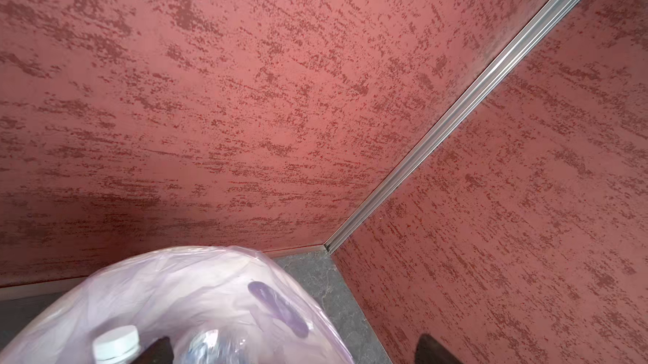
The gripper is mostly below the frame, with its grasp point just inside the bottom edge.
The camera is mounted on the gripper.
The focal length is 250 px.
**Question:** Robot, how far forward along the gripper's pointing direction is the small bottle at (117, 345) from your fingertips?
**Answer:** Approximately 3.7 inches

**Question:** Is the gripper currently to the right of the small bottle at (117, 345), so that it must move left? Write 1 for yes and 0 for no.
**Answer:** 1

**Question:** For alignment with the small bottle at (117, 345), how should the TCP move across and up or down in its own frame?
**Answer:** Left 6.4 inches / down 4.8 inches

